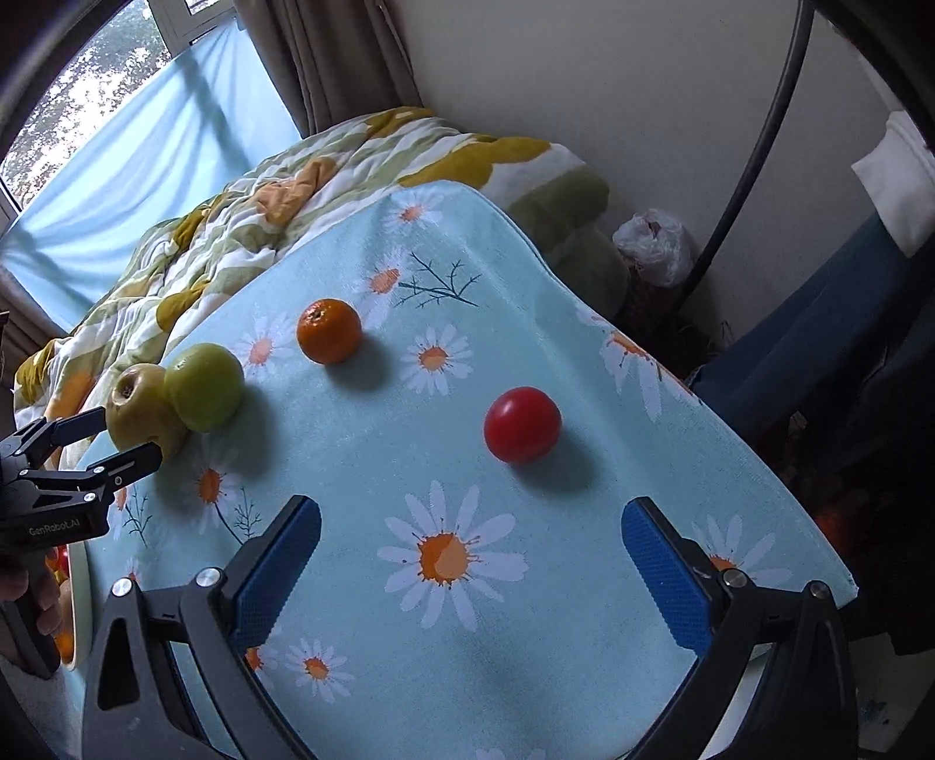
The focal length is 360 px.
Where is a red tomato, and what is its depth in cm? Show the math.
Location: (522, 424)
Opposite edges: (493, 455), (550, 398)
Size in pixels = √((550 − 493)² + (455 − 398)²) = 81 px
Actual size ≈ 3.3 cm
Depth = focal length × actual size / size in pixels = 360 × 3.3 / 81 = 14.7 cm
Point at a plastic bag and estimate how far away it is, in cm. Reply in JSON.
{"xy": [657, 245], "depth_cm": 53.5}
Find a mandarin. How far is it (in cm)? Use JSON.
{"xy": [328, 330], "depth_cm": 17.7}
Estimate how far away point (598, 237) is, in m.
0.49
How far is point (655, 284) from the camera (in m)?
0.56
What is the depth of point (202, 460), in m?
0.19
